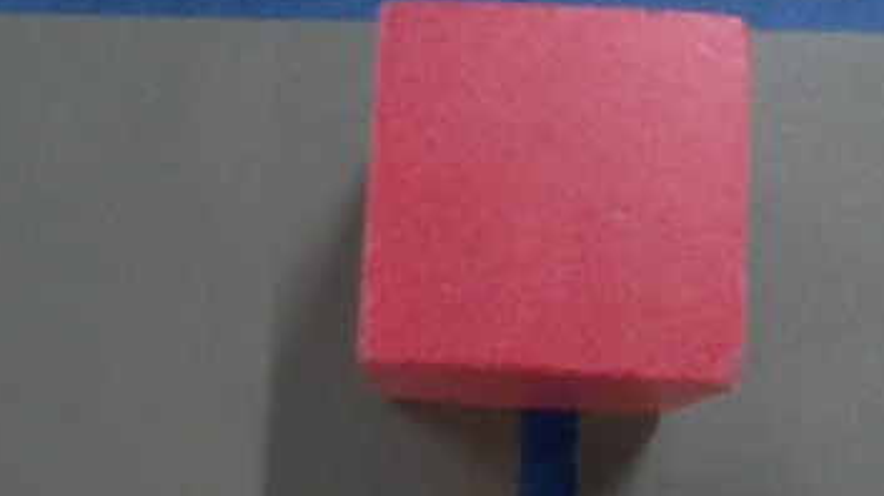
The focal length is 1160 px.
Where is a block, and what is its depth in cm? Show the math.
Location: (557, 199)
Opposite edges: (368, 197), (746, 217)
Apparent size = sqrt((746 - 368)^2 + (217 - 197)^2) = 379 px
True size ≈ 4.9 cm
Depth = focal length * true size / apparent size = 1160 * 4.9 / 379 = 15.0 cm
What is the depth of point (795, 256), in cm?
20.0
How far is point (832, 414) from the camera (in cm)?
19.6
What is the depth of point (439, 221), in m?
0.15
